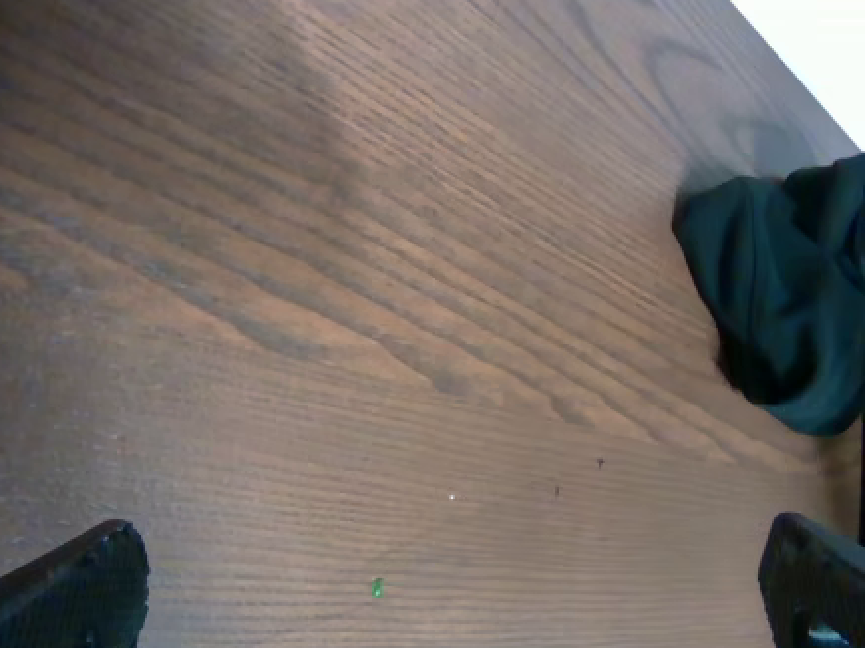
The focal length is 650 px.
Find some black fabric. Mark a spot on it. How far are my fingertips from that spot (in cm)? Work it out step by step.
Where the fingertips would meet: pixel (434, 549), depth ≈ 9.5 cm
Black fabric: pixel (774, 237), depth ≈ 45.4 cm
Forward = object depth - fingertip depth = 45.4 - 9.5 = 35.9 cm
Right of the fingertips ≈ 23.6 cm
Down from the fingertips ≈ -9.3 cm
Straight-line distance = √(forward² + right² + down²) = √(35.9² + 23.6² + (-9.3)²) = 44.0 cm
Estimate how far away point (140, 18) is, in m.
0.219
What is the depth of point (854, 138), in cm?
65.3
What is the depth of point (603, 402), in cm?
37.1
